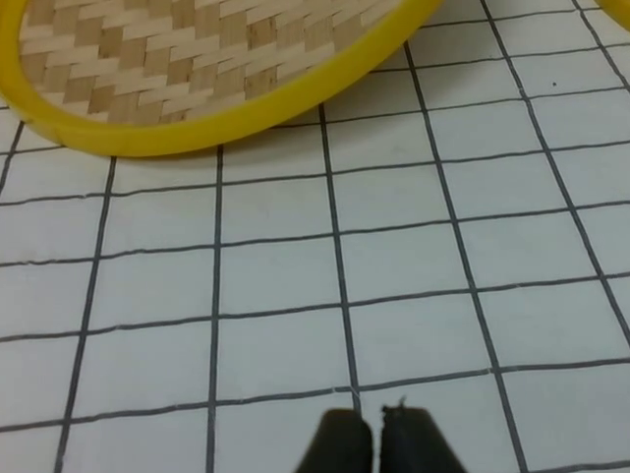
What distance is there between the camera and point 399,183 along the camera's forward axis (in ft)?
1.202

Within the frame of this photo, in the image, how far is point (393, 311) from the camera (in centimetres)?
31.3

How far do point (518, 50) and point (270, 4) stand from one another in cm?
12.5

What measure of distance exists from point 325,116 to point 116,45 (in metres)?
0.108

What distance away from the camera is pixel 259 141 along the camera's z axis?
0.394 metres

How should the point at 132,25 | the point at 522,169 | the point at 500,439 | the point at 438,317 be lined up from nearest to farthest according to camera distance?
the point at 500,439, the point at 438,317, the point at 522,169, the point at 132,25

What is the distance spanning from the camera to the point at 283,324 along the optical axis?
310 millimetres

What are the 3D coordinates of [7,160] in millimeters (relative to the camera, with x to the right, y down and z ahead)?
(-132, -32, 390)

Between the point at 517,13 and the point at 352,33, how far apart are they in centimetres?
13.0

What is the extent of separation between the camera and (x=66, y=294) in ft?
1.072

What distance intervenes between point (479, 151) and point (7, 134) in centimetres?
21.0

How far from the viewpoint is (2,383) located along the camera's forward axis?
0.974ft

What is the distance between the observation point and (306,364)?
29.6 centimetres

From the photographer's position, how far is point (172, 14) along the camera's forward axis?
43.8 cm

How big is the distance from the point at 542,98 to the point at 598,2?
0.327 feet

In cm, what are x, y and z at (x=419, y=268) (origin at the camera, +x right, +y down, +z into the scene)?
(3.9, 1.2, 32.8)

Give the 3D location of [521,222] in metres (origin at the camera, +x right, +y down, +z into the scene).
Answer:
(0.081, -0.005, 0.345)

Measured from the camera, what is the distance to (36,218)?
36.1 centimetres

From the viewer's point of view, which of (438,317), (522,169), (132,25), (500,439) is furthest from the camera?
(132,25)

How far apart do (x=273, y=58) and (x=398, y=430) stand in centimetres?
31.8

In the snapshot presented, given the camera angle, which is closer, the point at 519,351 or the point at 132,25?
the point at 519,351

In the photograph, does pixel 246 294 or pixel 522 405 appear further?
pixel 246 294

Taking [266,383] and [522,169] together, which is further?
[522,169]
